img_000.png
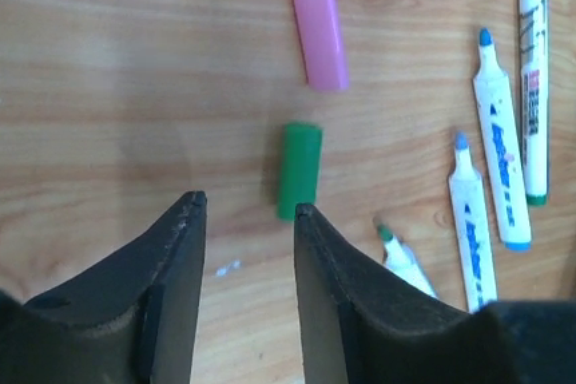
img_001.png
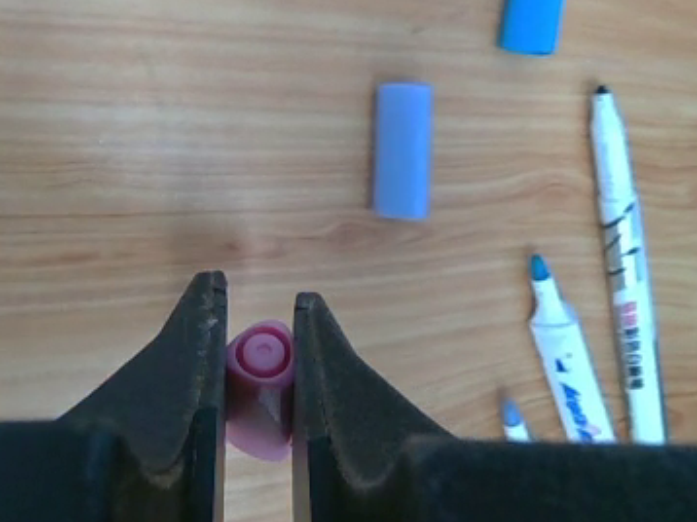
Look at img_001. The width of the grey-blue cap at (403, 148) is 1.3 cm.
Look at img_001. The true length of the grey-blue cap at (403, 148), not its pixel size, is 3.1 cm.
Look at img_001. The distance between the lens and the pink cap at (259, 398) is 12.2 cm.
